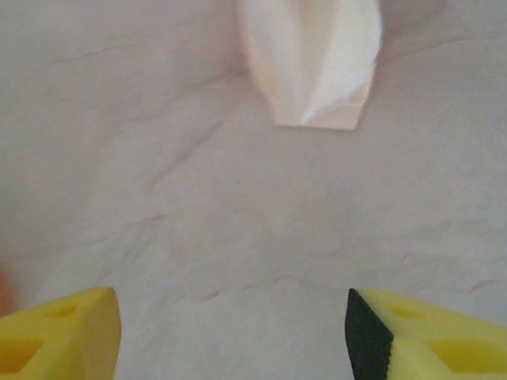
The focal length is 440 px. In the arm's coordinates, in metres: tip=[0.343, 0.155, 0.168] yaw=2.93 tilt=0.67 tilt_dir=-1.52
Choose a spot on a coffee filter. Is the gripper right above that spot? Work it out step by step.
Coffee filter: at (310, 8)
Spot straight below the gripper: (288, 258)
Error right in the image ~ 0.019 m
Error up in the image ~ 0.104 m
Image right, in the arm's axes = (cos(yaw), sin(yaw)) = (cos(2.93), sin(2.93)) = (-0.978, 0.210)
Image up, in the arm's axes = (-sin(yaw), cos(yaw)) = (-0.210, -0.978)
Move = error right * image right + error up * image up = 0.019 * (-0.978, 0.210) + 0.104 * (-0.210, -0.978) = (-0.040, -0.098) m
Goal = tip + move = (0.343, 0.155) + (-0.040, -0.098) = (0.303, 0.057) m
Distance to move = sqrt((-0.040)**2 + (-0.098)**2) = 0.106 m
Lined up (within 0.02 m)? 0.106 >= 0.02, so no
